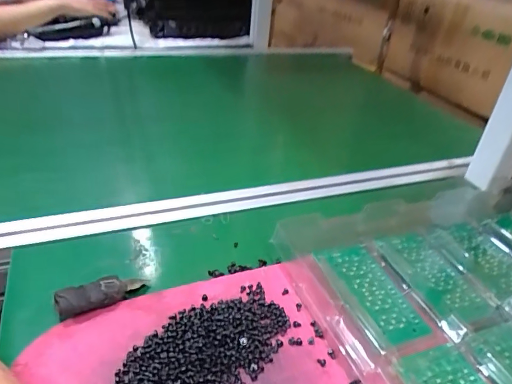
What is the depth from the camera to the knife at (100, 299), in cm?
32.7
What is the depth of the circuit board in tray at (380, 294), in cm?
34.5
